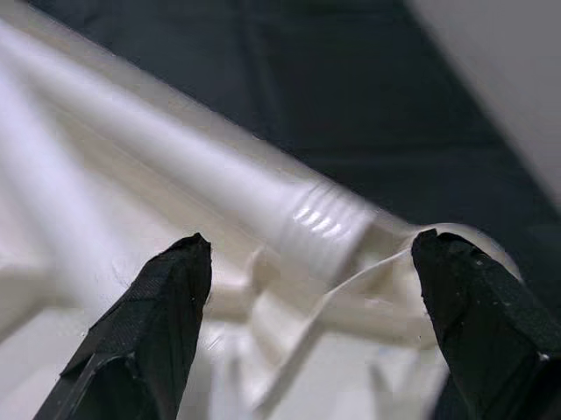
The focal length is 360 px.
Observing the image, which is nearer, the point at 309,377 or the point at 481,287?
the point at 481,287

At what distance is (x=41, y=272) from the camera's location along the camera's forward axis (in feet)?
0.446

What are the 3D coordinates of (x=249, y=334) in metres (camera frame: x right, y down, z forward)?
(-0.014, 0.056, 0.154)

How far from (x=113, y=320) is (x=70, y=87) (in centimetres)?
16.1

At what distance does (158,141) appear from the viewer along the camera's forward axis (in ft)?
0.553

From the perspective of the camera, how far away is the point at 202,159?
161 millimetres

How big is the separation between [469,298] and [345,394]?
9.3 centimetres

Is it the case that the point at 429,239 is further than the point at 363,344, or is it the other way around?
the point at 363,344

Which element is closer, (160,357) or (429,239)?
(160,357)

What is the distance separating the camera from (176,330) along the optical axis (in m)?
0.078

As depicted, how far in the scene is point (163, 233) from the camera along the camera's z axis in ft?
0.521

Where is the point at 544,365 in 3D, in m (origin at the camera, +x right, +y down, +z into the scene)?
(0.043, 0.026, 0.058)

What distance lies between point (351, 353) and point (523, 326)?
0.104 metres

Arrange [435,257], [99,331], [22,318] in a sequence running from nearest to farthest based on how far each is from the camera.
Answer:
[99,331] → [435,257] → [22,318]

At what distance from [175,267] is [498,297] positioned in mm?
66

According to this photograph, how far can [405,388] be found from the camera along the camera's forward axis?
0.151m

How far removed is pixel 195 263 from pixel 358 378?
0.101 metres

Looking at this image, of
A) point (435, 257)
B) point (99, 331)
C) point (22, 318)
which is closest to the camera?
point (99, 331)

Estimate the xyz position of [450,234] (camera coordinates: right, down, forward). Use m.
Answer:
(0.045, 0.008, 0.093)

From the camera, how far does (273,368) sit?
0.486 feet

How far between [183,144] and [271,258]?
0.068m

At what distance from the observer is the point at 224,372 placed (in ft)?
0.472

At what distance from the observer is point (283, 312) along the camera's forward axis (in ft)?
0.524
